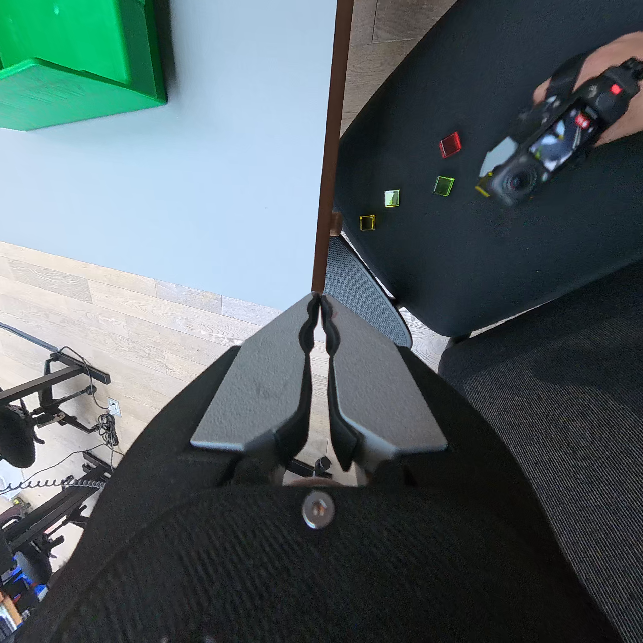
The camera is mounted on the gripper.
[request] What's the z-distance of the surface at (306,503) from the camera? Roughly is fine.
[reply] Approximately 5 cm.
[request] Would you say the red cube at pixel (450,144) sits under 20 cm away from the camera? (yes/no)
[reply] No.
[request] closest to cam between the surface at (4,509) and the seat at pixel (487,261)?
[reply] The seat at pixel (487,261).
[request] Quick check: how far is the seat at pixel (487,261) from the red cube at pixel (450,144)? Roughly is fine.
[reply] Approximately 20 cm.
